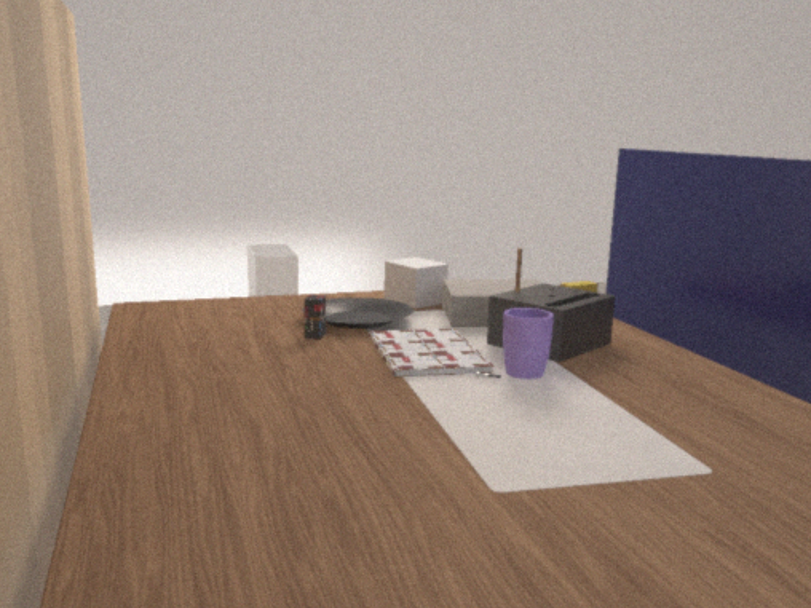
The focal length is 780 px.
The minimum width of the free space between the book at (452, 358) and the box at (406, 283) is 6.9 inches.
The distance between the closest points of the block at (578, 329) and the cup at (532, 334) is 1.8 inches.
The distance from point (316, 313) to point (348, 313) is 6.3 inches.
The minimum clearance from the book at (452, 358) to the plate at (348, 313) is 0.7 inches.
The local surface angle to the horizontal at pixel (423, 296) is 90 deg.
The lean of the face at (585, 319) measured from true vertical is 0 deg.
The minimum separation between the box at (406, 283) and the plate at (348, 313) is 1.6 inches.
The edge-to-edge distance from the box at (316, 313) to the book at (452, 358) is 2.7 inches.
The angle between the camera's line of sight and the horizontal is 13 deg.
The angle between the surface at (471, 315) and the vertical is 0 deg.
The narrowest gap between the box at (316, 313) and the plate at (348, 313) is 0.4 inches.
